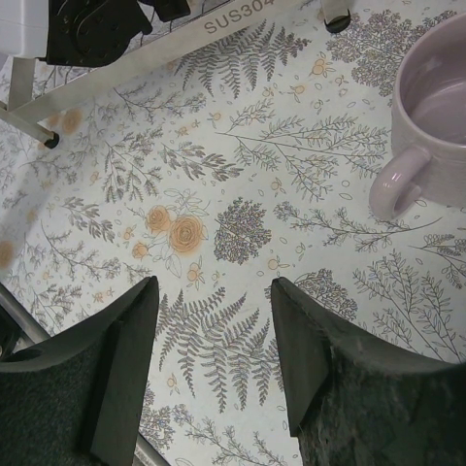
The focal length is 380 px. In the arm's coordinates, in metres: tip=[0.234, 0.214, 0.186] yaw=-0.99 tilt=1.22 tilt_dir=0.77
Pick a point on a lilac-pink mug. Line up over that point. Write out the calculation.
Lilac-pink mug: at (458, 97)
Spot straight below the gripper: (324, 319)
Error right in the picture: about 0.118 m
Error up in the picture: about 0.162 m
Picture right, in the arm's axes = (cos(yaw), sin(yaw)) = (cos(-0.99), sin(-0.99)) = (0.549, -0.836)
Picture up, in the arm's axes = (-sin(yaw), cos(yaw)) = (0.836, 0.549)
Move = error right * picture right + error up * picture up = 0.118 * (0.549, -0.836) + 0.162 * (0.836, 0.549) = (0.200, -0.010) m
Target = tip + move = (0.234, 0.214) + (0.200, -0.010) = (0.434, 0.204) m
Length of the move = sqrt(0.200^2 + (-0.010)^2) = 0.200 m
Lined up before the move (within 0.02 m)? 0.200 >= 0.02, so no
